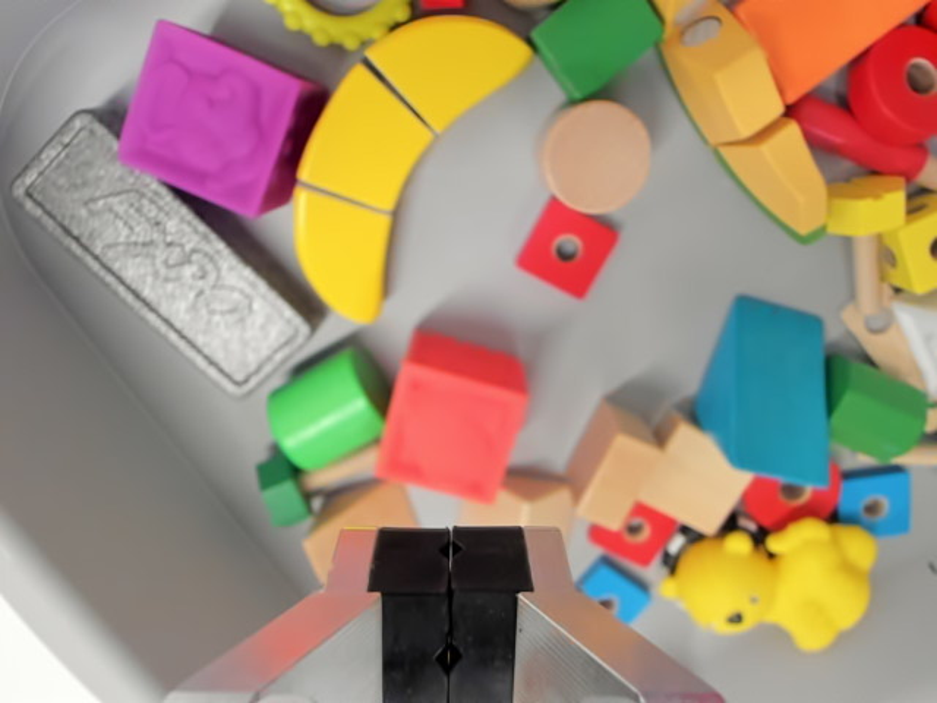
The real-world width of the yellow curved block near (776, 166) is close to 0.028 m.
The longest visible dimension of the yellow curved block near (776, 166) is 0.046 m.
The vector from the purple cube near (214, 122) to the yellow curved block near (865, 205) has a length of 0.260 m.
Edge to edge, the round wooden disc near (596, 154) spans 0.041 m.
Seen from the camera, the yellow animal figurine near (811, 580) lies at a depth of 0.361 m.
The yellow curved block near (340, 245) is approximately 0.038 m in width.
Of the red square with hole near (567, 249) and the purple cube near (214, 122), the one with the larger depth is the red square with hole.
